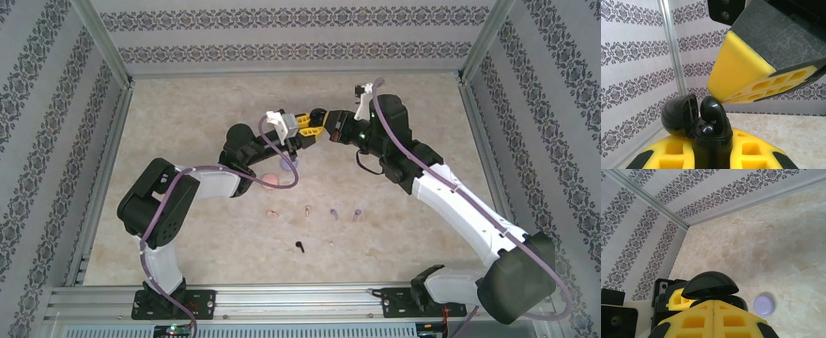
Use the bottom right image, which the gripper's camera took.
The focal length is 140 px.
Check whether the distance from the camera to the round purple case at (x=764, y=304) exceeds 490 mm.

Nope.

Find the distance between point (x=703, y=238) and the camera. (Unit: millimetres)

Around 670 mm.

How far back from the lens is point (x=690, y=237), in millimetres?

Around 764 mm.

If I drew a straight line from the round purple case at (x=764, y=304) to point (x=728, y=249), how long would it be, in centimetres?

Around 24.6 cm.

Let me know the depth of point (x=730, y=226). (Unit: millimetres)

Around 574 mm.

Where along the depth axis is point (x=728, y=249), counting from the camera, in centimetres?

Around 51.8 cm.

